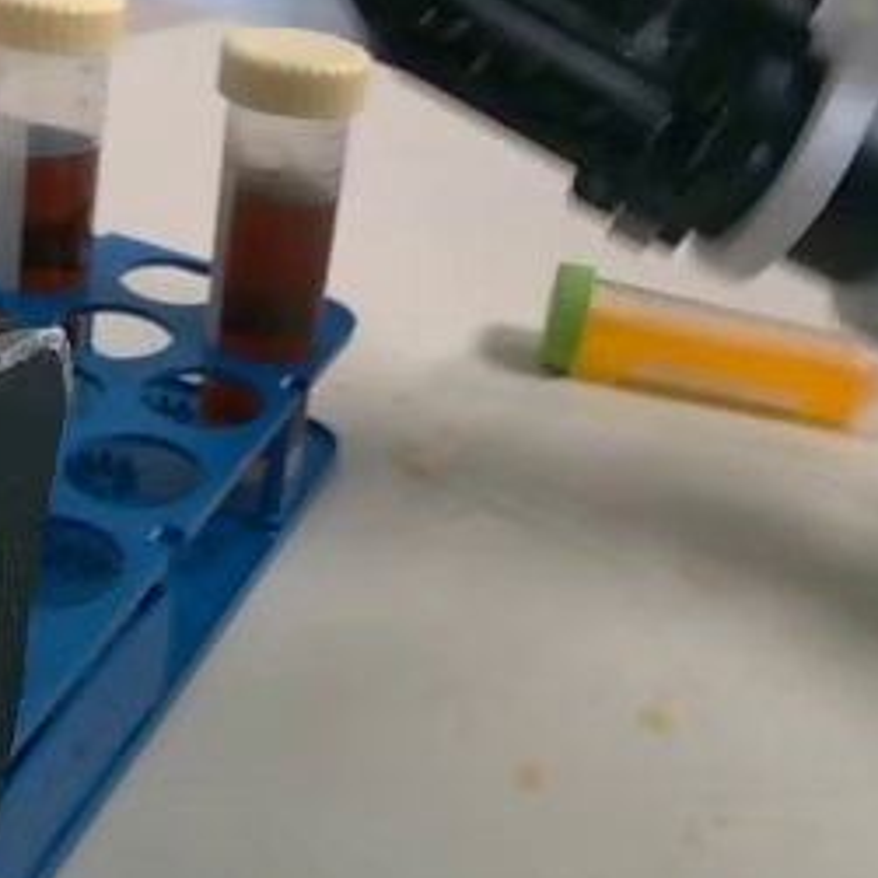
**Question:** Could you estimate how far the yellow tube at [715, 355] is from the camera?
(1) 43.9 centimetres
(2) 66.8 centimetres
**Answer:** 1

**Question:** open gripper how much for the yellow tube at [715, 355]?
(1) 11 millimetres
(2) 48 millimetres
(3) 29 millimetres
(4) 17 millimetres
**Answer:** 3

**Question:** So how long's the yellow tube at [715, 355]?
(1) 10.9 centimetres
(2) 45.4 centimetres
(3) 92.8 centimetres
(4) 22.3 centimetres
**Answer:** 1

